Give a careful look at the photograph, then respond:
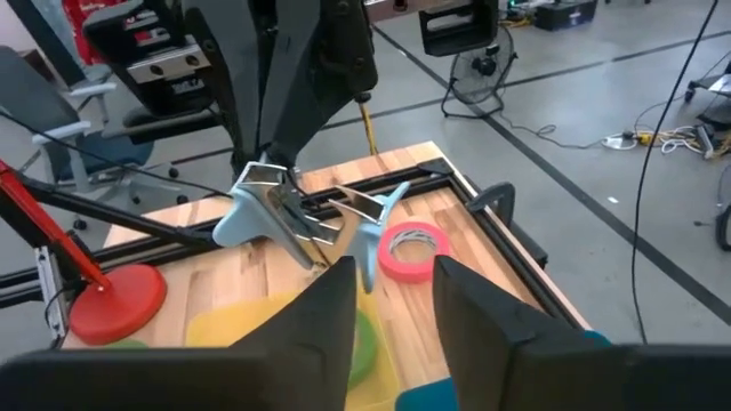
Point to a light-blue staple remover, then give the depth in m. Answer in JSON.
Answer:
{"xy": [268, 215], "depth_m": 0.118}

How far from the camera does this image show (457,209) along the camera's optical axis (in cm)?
71.3

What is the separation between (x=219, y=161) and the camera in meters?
2.72

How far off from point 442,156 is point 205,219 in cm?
53.2

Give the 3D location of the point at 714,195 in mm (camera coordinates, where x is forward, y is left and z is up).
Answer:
(1815, -1741, 62)

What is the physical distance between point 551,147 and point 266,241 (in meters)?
2.17

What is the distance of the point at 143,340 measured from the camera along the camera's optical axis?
1.886 feet

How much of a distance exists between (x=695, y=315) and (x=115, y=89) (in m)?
3.13

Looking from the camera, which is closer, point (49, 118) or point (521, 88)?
point (49, 118)

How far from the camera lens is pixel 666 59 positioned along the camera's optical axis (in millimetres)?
3014

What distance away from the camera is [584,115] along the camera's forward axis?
2553mm

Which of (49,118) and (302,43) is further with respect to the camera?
(49,118)

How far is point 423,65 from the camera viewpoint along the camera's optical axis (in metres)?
3.68

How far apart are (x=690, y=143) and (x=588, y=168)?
0.64 meters

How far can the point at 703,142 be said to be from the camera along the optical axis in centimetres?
210.8

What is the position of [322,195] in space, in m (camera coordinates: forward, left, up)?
(0.774, 0.082, 0.026)

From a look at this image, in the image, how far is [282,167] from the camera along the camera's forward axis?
12.6cm

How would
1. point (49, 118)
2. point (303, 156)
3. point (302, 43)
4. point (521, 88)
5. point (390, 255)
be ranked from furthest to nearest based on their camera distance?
point (521, 88), point (303, 156), point (49, 118), point (390, 255), point (302, 43)
